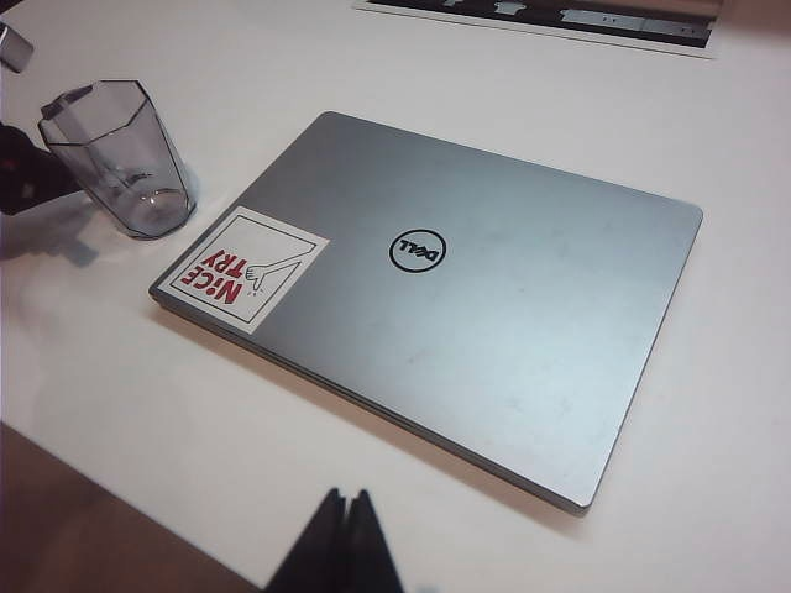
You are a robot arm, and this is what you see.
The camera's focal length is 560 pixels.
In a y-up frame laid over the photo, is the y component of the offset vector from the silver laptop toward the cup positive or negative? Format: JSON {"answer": "positive"}
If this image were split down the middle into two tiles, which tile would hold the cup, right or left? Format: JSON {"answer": "left"}
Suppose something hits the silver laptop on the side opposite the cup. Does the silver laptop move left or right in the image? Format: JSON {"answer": "left"}
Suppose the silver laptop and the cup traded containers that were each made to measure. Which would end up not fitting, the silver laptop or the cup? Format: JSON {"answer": "the silver laptop"}
